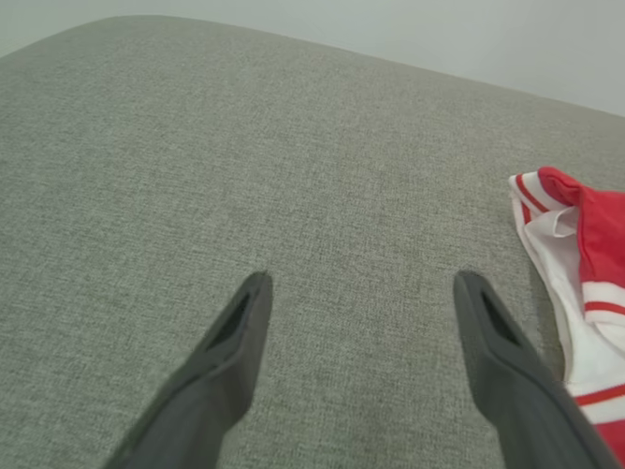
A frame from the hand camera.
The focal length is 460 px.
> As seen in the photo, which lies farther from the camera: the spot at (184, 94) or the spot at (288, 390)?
The spot at (184, 94)
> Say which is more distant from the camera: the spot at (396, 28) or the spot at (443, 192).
The spot at (396, 28)
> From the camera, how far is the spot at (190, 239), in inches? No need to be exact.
8 in
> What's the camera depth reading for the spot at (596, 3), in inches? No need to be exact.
21 in
